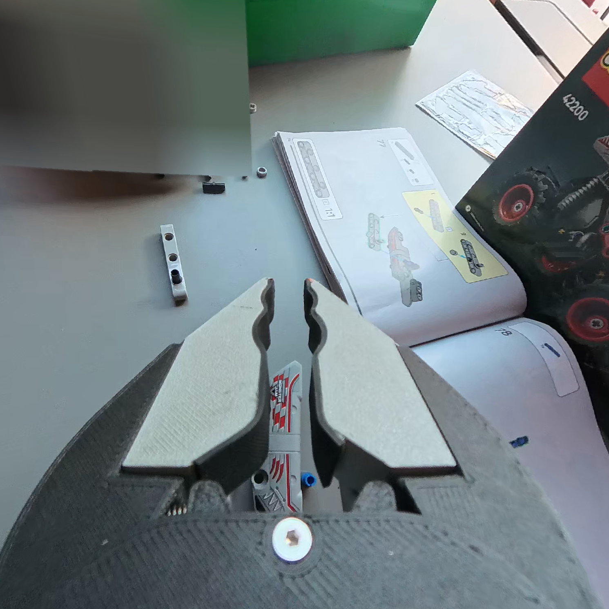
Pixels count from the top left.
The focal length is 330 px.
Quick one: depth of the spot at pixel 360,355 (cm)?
Maybe 9.2 centimetres.
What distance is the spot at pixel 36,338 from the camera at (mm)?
The camera is 173 millimetres from the spot at pixel 36,338.
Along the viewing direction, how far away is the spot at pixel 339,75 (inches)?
Roughly 13.0 inches.
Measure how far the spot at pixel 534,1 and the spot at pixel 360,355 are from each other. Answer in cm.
About 66.5 centimetres, straight-line.
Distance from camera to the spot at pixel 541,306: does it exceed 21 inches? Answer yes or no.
No.
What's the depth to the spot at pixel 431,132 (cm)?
The camera is 31.7 centimetres from the spot at pixel 431,132.
